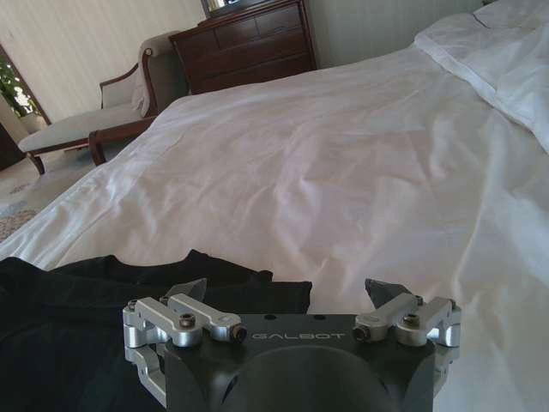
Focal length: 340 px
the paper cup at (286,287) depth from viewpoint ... not in frame
